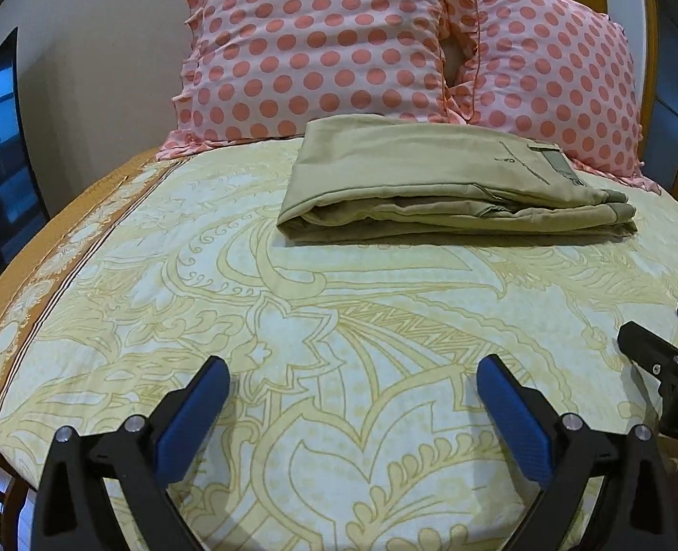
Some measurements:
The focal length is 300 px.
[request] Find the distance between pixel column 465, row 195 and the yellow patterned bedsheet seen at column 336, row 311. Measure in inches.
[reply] The distance is about 4.1 in.
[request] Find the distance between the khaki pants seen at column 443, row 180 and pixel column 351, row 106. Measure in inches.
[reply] The distance is about 10.4 in.
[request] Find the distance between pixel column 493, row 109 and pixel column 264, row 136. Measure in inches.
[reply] The distance is about 13.7 in.
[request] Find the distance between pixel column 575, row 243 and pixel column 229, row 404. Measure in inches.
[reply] The distance is about 9.7 in.
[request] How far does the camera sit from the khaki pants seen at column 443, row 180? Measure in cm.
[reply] 16.9 cm, roughly.
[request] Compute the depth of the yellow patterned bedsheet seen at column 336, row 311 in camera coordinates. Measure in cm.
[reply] That's 13.6 cm.
